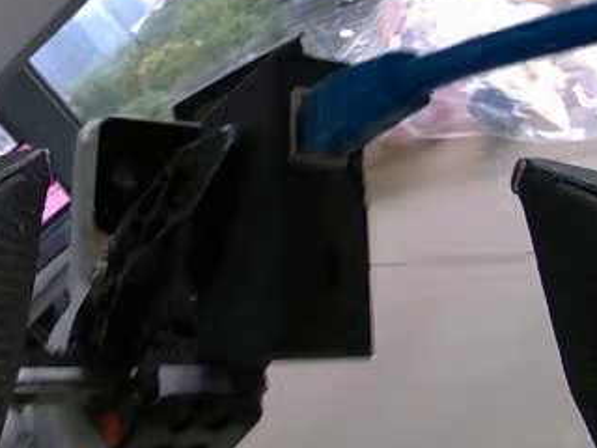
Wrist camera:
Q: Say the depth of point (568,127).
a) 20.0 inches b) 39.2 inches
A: a)
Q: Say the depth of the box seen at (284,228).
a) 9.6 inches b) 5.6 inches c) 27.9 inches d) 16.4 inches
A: b)
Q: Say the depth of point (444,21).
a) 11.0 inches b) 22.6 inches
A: b)
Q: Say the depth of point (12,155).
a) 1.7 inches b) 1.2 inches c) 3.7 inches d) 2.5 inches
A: c)
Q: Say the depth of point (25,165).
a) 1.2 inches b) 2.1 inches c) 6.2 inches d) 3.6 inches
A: d)
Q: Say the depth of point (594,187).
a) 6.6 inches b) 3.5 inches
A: b)
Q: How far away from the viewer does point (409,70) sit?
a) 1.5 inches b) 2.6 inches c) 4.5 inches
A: c)
